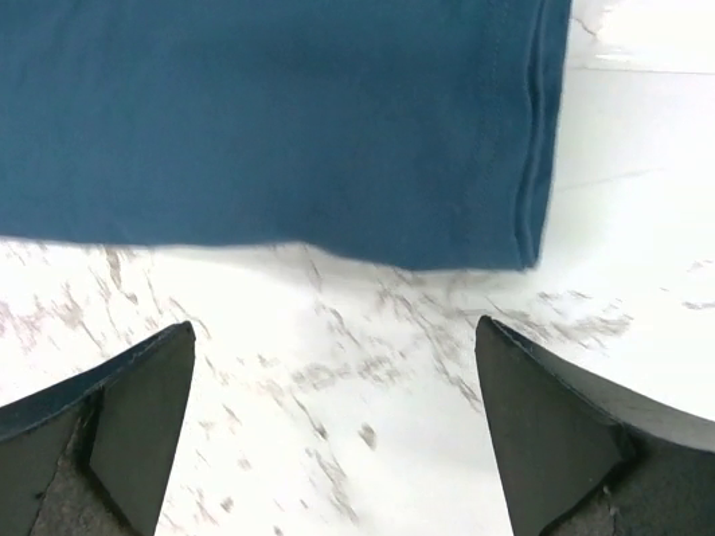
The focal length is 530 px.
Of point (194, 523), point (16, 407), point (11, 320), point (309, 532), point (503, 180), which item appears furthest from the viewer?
point (11, 320)

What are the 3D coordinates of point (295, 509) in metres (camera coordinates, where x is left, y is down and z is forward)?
(0.033, 0.128, 0.276)

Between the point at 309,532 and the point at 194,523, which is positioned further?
the point at 194,523

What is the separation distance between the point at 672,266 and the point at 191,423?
0.805 ft

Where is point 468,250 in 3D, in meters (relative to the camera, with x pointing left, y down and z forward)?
(-0.040, -0.006, 0.192)

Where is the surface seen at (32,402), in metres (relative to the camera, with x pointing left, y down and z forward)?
(0.057, 0.024, 0.089)

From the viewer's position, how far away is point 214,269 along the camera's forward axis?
26.5 cm

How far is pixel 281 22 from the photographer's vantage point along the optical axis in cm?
21.9

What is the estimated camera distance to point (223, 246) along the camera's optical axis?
0.244 metres

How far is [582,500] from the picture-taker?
0.087 metres

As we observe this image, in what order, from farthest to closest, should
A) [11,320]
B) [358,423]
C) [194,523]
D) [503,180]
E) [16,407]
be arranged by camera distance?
[11,320] > [194,523] > [358,423] > [503,180] > [16,407]

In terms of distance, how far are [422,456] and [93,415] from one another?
0.181 metres

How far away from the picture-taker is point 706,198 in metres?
0.183

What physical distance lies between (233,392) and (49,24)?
0.214m

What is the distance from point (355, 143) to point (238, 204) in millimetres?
59

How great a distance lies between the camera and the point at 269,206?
0.226 m

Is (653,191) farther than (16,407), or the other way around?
(653,191)

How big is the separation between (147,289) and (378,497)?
0.163 meters

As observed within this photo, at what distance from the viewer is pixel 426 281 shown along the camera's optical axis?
22.5cm

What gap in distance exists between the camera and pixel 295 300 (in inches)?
9.88

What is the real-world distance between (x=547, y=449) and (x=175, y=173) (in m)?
0.207

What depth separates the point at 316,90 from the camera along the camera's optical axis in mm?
219
